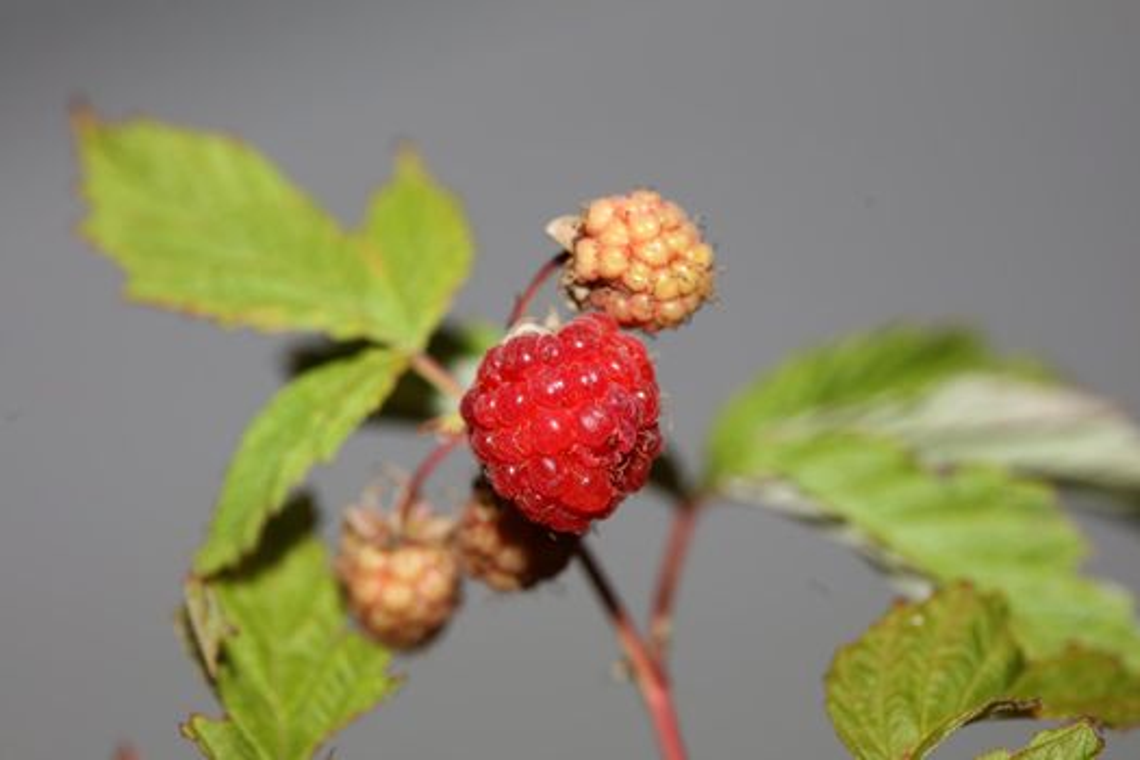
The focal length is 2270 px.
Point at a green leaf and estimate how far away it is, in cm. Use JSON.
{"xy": [226, 233], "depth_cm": 20.2}
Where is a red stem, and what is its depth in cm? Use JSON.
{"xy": [672, 578], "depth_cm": 20.9}
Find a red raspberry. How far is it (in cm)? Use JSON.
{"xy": [565, 420], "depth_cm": 16.7}
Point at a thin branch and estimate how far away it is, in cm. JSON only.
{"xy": [426, 474], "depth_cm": 18.4}
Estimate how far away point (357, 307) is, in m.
0.20
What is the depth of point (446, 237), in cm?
20.2
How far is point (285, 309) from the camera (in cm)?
19.4
